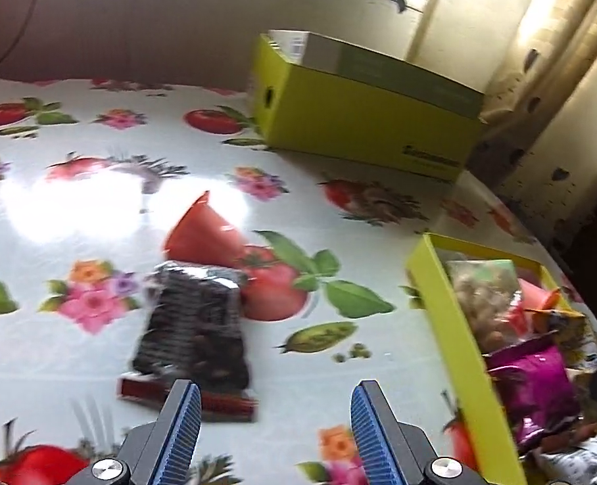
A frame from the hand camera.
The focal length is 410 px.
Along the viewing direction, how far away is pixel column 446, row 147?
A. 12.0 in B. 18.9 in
B
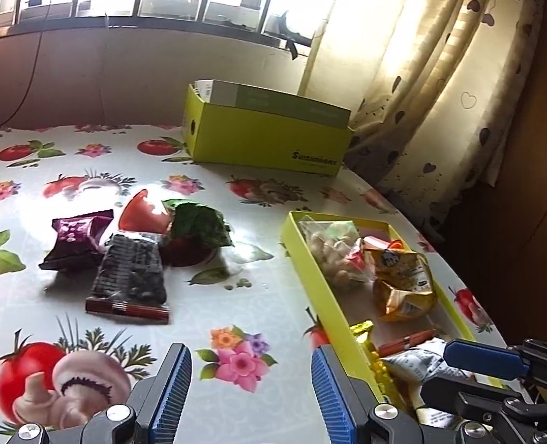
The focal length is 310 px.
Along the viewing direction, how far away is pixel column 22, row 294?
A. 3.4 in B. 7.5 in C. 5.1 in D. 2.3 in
B
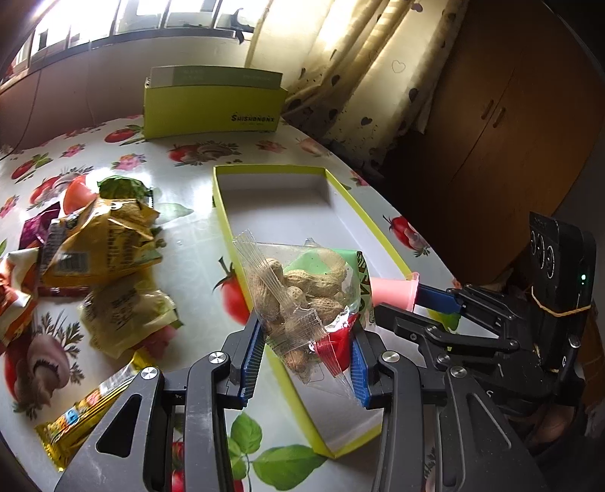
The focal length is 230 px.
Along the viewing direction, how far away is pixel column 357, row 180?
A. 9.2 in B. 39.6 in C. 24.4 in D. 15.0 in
D
